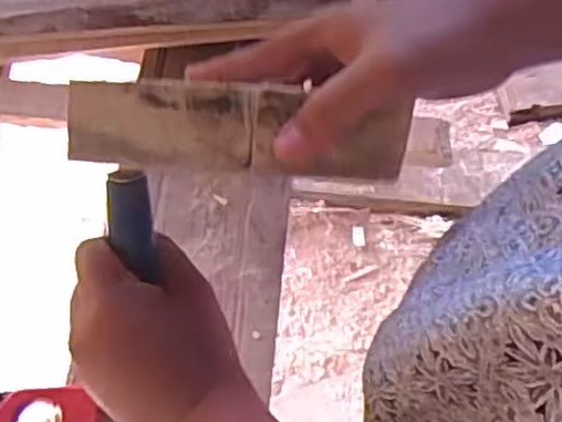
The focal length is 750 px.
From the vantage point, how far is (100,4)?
2.188 feet

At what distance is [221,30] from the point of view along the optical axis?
0.693 metres

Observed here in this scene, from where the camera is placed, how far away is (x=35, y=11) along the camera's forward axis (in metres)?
0.659

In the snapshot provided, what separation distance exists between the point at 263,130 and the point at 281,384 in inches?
38.92

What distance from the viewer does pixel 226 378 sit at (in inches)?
16.04

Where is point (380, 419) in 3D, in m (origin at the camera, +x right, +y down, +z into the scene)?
(0.043, 0.090, 0.332)

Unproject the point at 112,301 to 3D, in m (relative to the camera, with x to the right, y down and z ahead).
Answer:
(-0.091, 0.049, 0.409)

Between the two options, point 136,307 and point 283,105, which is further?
point 136,307

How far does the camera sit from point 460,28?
346 millimetres

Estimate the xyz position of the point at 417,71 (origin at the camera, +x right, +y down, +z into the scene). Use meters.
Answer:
(0.065, -0.066, 0.349)

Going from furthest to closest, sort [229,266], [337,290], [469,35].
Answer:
[337,290]
[229,266]
[469,35]

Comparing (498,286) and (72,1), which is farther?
(72,1)

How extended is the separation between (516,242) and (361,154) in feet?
0.333

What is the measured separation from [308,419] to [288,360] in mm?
103

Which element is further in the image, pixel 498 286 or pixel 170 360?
pixel 170 360

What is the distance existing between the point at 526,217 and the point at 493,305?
0.058 m

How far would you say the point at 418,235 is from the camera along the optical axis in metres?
1.398

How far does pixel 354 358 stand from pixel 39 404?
837 millimetres

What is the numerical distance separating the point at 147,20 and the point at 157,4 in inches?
0.66

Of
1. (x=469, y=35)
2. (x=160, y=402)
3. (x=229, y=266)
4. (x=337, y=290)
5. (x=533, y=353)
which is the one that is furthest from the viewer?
(x=337, y=290)

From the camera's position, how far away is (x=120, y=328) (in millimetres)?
404

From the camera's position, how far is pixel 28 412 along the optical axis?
0.555 m

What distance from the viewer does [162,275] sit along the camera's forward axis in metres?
0.432
